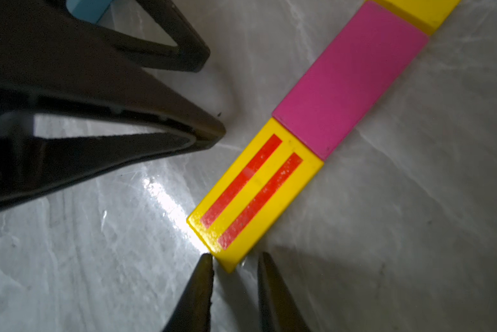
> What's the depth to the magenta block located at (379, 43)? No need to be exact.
9 cm from the camera.
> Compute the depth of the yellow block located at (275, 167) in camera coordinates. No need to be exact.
It's about 9 cm away.
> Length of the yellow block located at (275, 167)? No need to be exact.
Roughly 6 cm.
